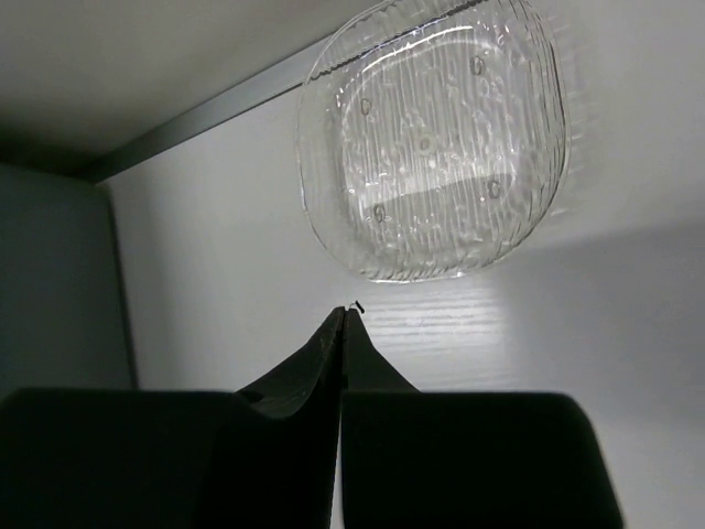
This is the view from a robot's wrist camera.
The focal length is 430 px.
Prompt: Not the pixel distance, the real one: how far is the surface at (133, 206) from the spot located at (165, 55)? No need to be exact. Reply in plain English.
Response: About 15 cm, straight-line.

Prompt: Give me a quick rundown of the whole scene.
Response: A clear ribbed plastic dish sits on a plain pale surface, next to a raised edge. Dark gripper fingers come in from the bottom of the view, and there's a grey panel or wall at the left. The lighting is dim, with soft shadows on the surface.

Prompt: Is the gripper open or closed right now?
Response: It looks closed, with the two dark fingers meeting at the tip.

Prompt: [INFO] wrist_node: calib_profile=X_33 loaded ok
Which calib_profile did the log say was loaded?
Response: The log says calib_profile X_33 was loaded.

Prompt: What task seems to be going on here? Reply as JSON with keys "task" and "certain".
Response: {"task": "possibly reaching toward a clear plastic dish", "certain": false}

